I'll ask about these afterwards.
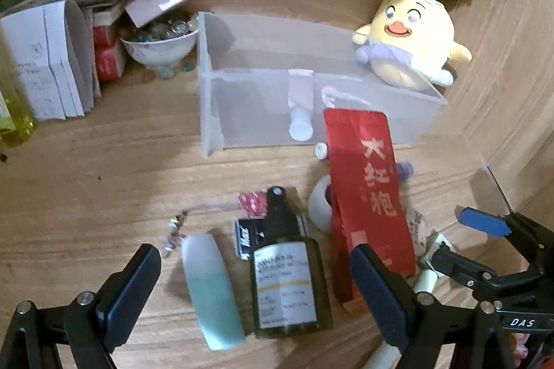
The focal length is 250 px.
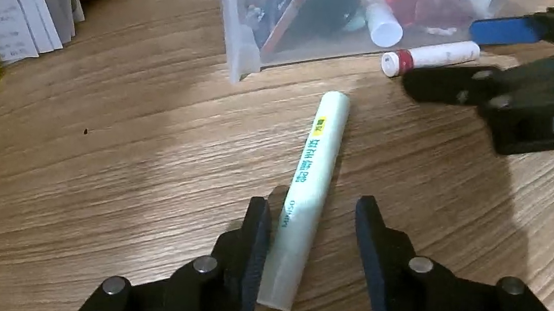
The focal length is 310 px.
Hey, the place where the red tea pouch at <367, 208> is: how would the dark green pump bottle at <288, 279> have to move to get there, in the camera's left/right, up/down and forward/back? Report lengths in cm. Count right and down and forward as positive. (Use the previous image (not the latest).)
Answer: [+5.6, -3.0, +3.5]
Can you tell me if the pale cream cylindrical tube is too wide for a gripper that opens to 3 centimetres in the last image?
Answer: No
